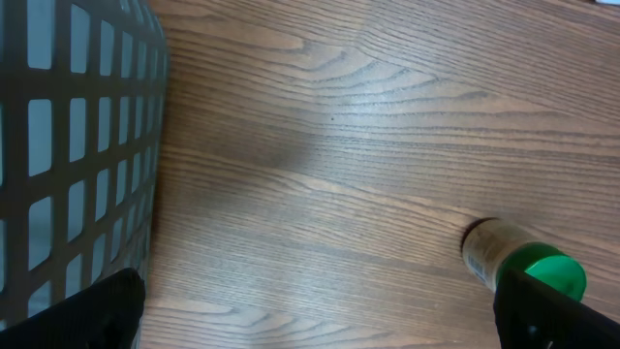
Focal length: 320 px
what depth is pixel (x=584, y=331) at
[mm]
Approximately 63 millimeters
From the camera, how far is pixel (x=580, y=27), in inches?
Approximately 11.7 inches
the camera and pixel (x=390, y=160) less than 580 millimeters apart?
Yes
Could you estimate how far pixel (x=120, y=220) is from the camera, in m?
Approximately 0.196 meters
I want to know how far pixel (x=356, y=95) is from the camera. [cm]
Approximately 29.7 centimeters
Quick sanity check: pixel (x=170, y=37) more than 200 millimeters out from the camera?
Yes
